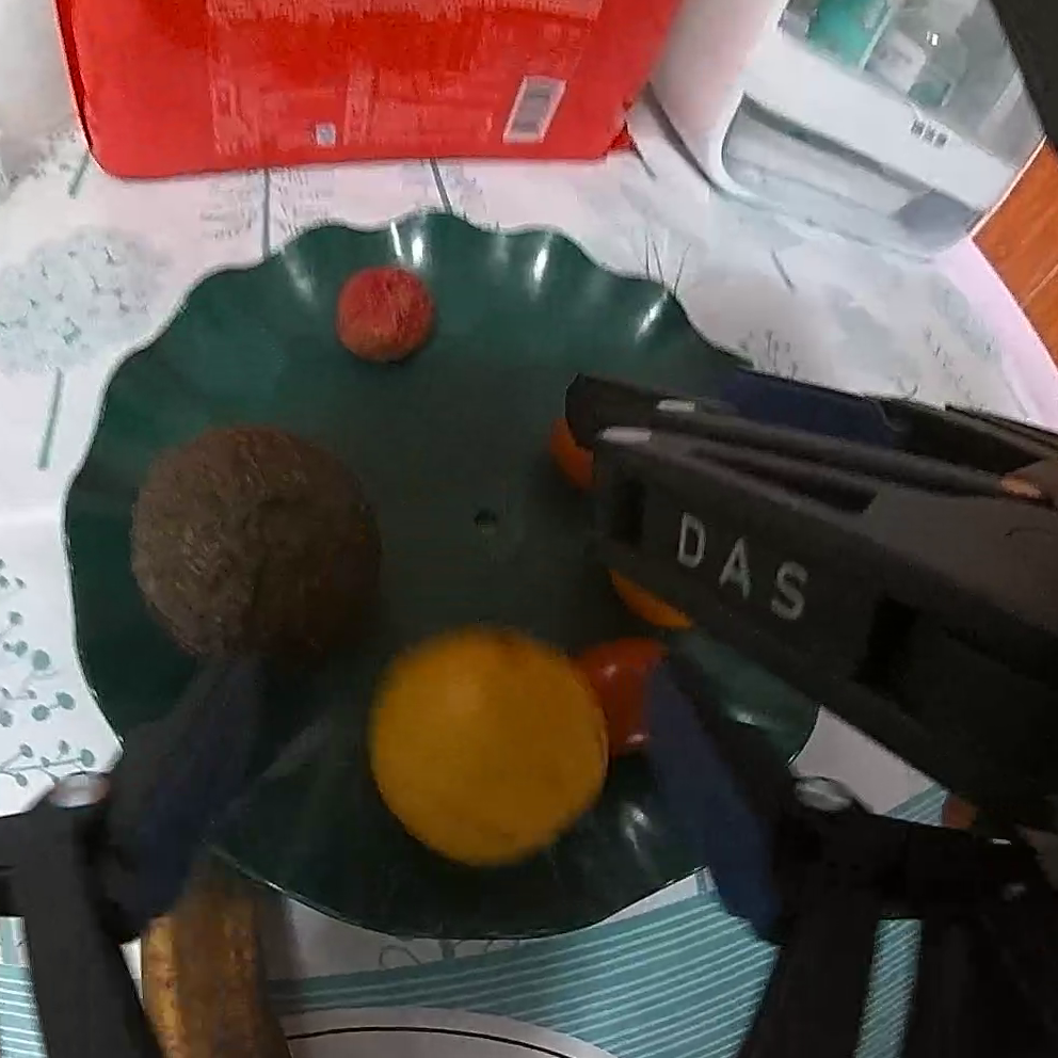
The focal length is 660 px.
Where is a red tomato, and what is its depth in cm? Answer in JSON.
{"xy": [620, 686], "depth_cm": 16.2}
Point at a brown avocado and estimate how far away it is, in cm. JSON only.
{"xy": [256, 539], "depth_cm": 13.5}
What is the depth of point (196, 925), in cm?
11.7
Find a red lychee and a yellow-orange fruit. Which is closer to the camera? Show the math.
Red lychee: at (383, 310), depth ≈ 21.1 cm
Yellow-orange fruit: at (486, 747), depth ≈ 12.7 cm
Comparison: 12.7 < 21.1
Closer: yellow-orange fruit
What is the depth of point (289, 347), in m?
0.218
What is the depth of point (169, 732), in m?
0.087
